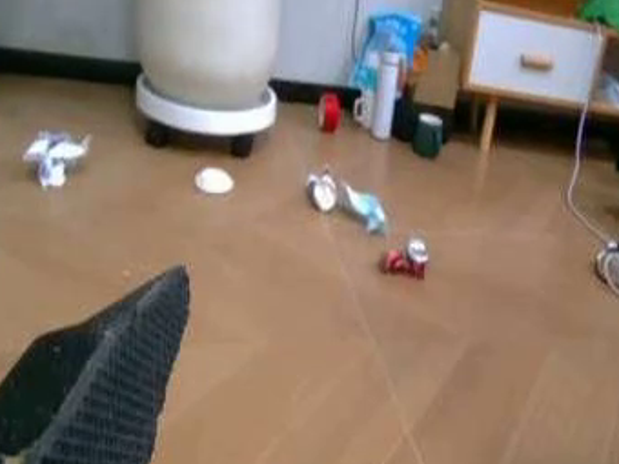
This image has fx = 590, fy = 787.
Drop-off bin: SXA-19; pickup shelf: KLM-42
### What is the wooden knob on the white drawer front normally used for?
Pulling the drawer open

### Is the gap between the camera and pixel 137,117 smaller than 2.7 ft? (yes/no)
No.

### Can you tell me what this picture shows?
It shows a wooden floor with crumpled litter scattered on it, a large pale pot on a wheeled base, and a wooden cabinet with a white drawer front by the wall, with a dark gripper finger in the foreground.

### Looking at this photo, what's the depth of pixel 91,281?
3.7 ft.

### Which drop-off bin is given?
The drop-off bin is SXA-19.

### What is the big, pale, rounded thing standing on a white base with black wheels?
It looks like a large pale pot or planter on a wheeled stand.

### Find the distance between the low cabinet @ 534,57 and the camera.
6.4 ft.

